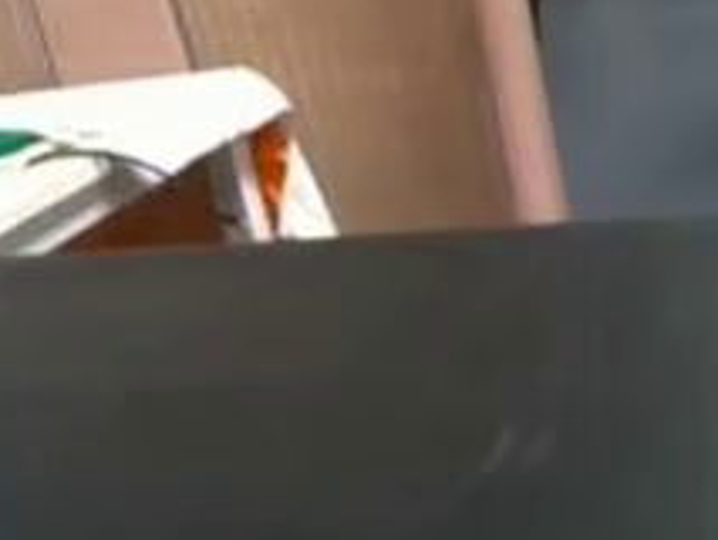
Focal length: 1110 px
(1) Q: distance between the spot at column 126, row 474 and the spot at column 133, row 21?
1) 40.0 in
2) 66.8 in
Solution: 2)
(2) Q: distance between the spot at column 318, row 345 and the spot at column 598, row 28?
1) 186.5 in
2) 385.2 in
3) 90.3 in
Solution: 1)
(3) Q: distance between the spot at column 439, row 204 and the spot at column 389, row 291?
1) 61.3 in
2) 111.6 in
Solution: 1)
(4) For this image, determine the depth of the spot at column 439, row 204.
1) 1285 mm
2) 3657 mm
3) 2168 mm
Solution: 3)
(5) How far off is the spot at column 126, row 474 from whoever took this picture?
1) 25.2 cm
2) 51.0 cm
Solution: 2)
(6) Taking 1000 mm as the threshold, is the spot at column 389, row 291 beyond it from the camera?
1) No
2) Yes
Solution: 1)
